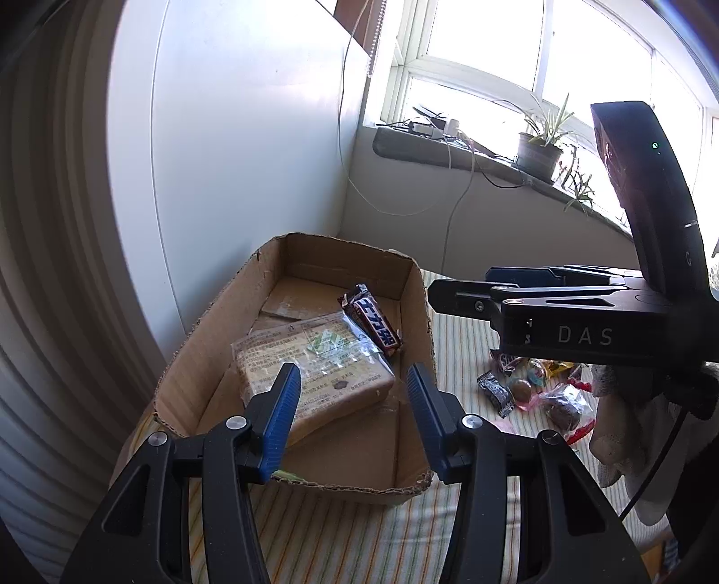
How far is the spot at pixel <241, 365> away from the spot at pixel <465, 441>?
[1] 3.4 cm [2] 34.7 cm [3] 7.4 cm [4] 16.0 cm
4
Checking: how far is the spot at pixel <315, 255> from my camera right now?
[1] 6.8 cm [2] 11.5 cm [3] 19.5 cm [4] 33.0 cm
4
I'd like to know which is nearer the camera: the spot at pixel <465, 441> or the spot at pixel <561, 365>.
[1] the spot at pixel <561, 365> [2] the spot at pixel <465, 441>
2
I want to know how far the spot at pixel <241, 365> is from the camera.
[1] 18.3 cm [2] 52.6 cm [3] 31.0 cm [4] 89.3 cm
1
